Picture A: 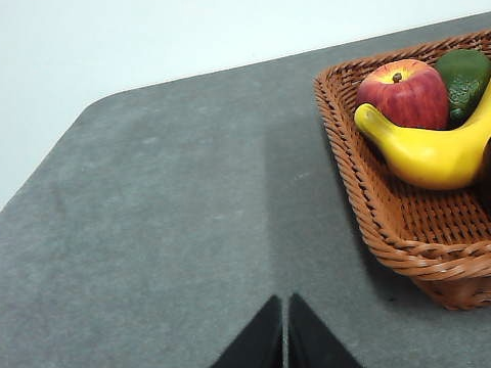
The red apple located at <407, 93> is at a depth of three hundred twenty-three millimetres.
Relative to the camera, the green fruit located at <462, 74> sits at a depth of three hundred sixty millimetres.
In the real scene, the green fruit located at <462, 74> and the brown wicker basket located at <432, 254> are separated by two hundred seventeen millimetres, point to point.
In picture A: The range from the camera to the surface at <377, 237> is two hundred nineteen millimetres.
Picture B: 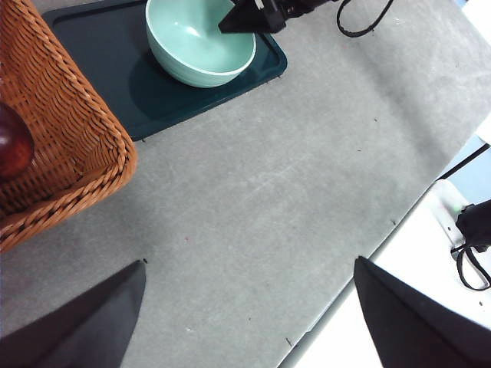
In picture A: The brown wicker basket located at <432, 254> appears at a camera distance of two hundred one millimetres.
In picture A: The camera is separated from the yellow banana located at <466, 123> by three hundred nine millimetres.
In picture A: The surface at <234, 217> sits three hundred seventy-four millimetres from the camera.
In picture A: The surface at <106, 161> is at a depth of five hundred thirty-two millimetres.
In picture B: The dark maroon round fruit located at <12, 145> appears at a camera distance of two hundred forty-eight millimetres.
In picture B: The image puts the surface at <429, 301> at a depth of eighty-nine millimetres.
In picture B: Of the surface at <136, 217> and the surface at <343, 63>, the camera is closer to the surface at <136, 217>.
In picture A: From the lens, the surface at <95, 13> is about six hundred eighty-one millimetres away.
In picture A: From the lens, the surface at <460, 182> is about two hundred ninety-five millimetres away.
